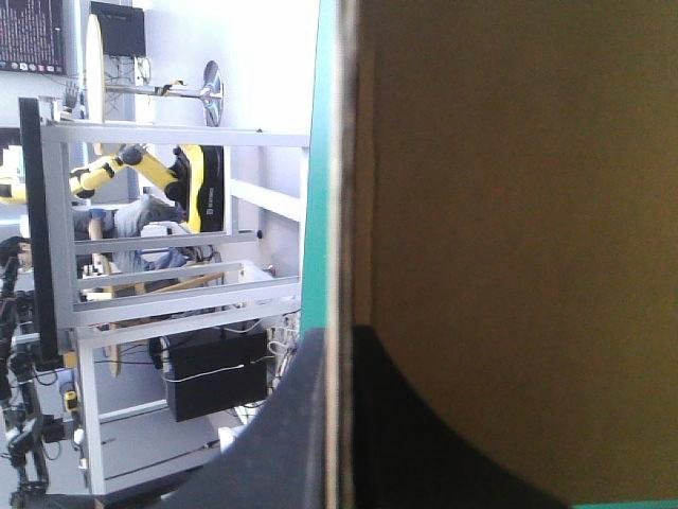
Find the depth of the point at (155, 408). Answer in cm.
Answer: Close to 243.6 cm.
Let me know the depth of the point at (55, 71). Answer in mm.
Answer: Around 3335 mm.
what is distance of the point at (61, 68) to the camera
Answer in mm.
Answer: Its depth is about 3348 mm.
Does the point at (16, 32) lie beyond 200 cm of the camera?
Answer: yep
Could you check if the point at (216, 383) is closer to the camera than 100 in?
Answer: yep
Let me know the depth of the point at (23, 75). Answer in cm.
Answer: 325.9 cm from the camera.
